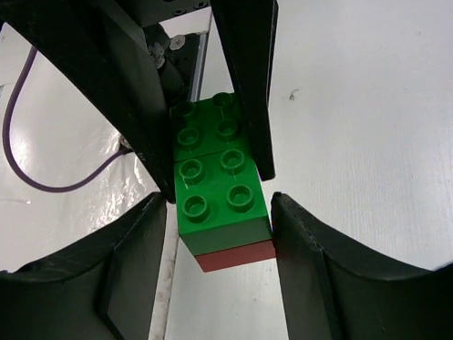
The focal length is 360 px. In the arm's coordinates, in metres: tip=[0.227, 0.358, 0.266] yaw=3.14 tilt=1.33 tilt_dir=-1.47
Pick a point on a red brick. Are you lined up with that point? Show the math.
Red brick: at (238, 254)
Where the gripper would land if lowered straight down: (218, 200)
Error right in the picture: about 0.008 m
Error up in the picture: about -0.023 m
Picture right, in the arm's axes = (cos(yaw), sin(yaw)) = (cos(3.14), sin(3.14)) = (-1.000, 0.002)
Picture up, in the arm's axes = (-sin(yaw), cos(yaw)) = (-0.002, -1.000)
Move = error right * picture right + error up * picture up = 0.008 * (-1.000, 0.002) + (-0.023) * (-0.002, -1.000) = (-0.008, 0.023) m
Goal = tip + move = (0.227, 0.358) + (-0.008, 0.023) = (0.219, 0.381) m
Distance to move = sqrt((-0.008)^2 + 0.023^2) = 0.024 m
Lined up (within 0.02 m)? 0.024 >= 0.02, so no
